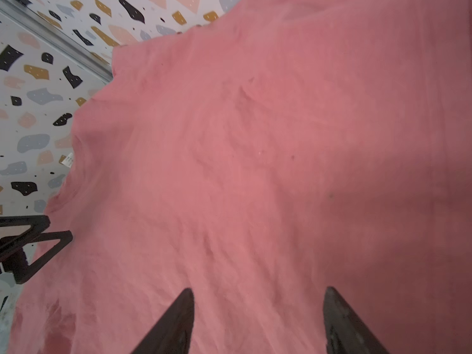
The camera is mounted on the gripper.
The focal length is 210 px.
Aiming the tool tip at the cloth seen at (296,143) without moving forward requires 0.03 m right and 0.03 m up.
In the gripper's forward direction, the gap from the tips to the cloth measures 0.10 m.
